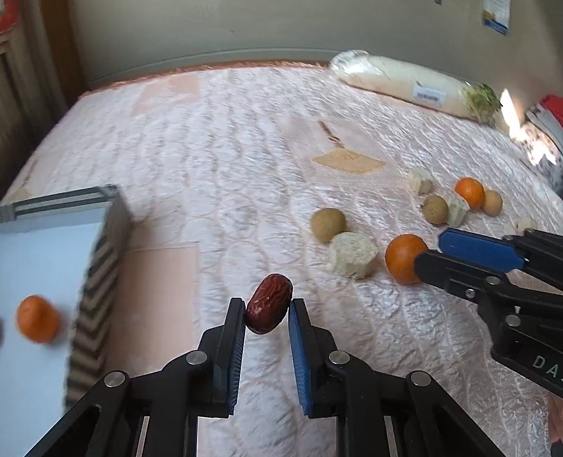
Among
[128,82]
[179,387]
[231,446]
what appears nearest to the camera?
[179,387]

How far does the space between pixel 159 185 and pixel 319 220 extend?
0.141 metres

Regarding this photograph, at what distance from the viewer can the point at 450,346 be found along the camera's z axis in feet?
0.457

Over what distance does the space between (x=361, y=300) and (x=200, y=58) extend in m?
0.688

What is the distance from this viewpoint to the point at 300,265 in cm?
17.4

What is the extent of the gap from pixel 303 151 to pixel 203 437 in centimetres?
24.8

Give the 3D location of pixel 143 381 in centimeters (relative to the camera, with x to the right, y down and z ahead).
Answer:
(-4.2, 4.7, 6.5)

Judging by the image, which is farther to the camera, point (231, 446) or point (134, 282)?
point (134, 282)

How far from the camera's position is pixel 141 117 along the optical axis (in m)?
0.306

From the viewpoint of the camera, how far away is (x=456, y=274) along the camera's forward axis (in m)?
0.112

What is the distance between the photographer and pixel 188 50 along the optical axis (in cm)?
55.0

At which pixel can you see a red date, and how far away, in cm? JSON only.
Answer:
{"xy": [269, 304], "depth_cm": 11.3}

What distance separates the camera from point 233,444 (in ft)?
0.330

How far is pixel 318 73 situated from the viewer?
43.5cm

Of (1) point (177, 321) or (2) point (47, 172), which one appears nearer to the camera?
(1) point (177, 321)

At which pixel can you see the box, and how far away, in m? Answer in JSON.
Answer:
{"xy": [93, 290], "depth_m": 0.120}

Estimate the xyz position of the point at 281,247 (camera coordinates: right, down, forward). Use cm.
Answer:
(0.0, 1.3, 18.2)

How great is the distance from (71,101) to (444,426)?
0.807 meters

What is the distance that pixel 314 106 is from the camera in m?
0.336
